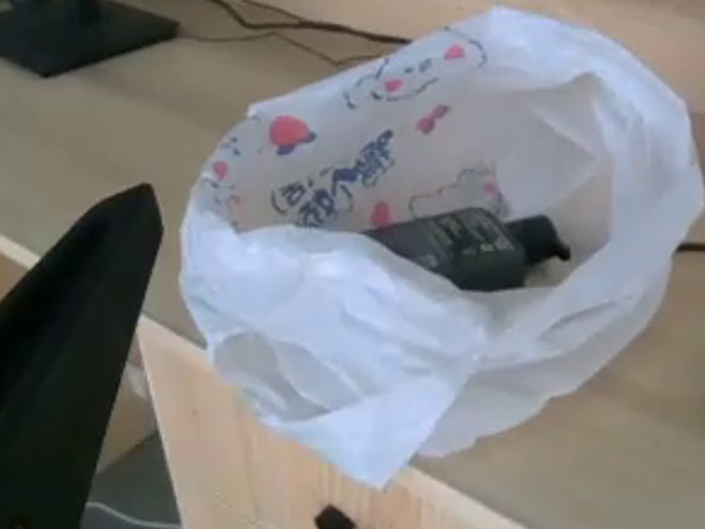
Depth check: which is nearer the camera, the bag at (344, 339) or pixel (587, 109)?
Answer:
bag at (344, 339)
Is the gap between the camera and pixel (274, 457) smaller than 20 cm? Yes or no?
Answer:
no
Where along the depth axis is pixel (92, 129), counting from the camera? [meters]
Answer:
0.702
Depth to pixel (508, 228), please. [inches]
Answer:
18.8
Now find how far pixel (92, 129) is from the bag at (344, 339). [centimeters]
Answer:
43.6
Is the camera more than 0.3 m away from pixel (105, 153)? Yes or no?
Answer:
yes
